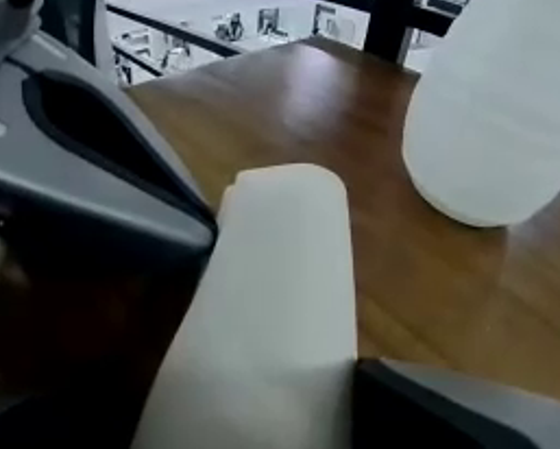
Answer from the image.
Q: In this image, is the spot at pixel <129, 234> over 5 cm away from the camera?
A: Yes
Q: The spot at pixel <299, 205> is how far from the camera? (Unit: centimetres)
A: Roughly 13.5 cm from the viewpoint.
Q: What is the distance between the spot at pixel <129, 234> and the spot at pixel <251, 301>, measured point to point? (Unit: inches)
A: It's about 1.8 in.
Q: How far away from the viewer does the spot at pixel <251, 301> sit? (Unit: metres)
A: Roughly 0.101 m.
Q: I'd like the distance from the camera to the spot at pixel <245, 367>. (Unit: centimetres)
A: Close to 8.9 cm.
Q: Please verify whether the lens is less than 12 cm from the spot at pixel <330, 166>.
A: No
